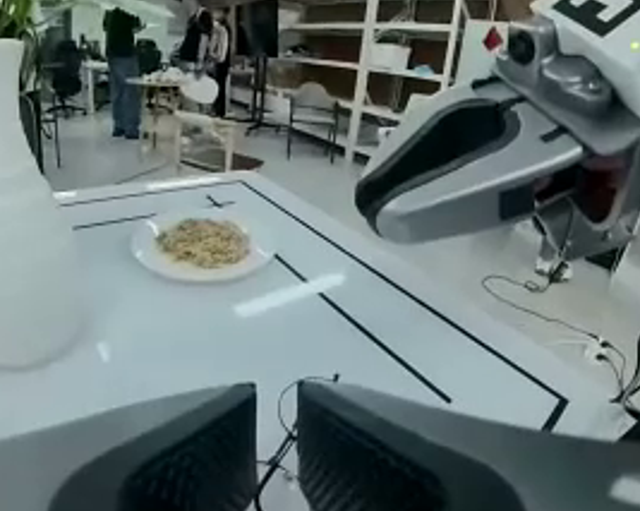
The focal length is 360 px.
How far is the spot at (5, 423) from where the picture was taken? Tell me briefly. Roughly 0.17 m from the viewpoint.
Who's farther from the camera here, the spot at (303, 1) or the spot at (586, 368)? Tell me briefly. I'd go with the spot at (303, 1).
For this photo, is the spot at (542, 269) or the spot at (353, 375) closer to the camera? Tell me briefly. The spot at (353, 375) is closest.
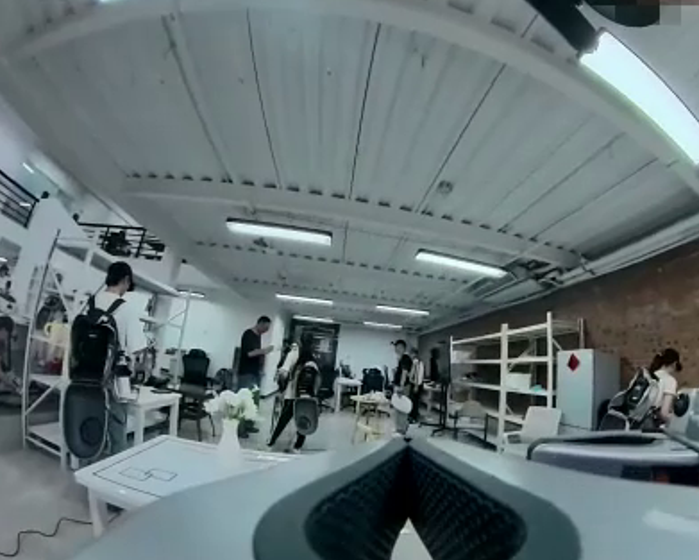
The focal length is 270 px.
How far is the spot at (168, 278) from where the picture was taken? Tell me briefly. Roughly 4.12 m from the viewpoint.
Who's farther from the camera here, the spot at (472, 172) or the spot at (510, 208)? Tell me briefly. I'd go with the spot at (510, 208).
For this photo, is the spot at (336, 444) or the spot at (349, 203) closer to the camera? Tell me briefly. The spot at (349, 203) is closest.
